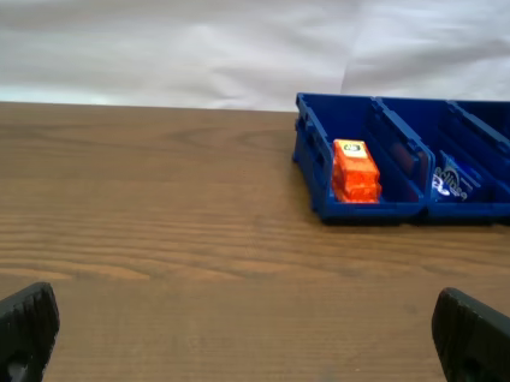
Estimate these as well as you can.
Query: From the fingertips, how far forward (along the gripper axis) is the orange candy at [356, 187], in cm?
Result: 29.0
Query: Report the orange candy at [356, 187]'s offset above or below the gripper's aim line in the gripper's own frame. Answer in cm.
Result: down 12.7
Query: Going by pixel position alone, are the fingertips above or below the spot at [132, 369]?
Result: above
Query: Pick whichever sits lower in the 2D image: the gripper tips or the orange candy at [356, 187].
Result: the gripper tips
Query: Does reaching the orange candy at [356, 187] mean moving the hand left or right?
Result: right
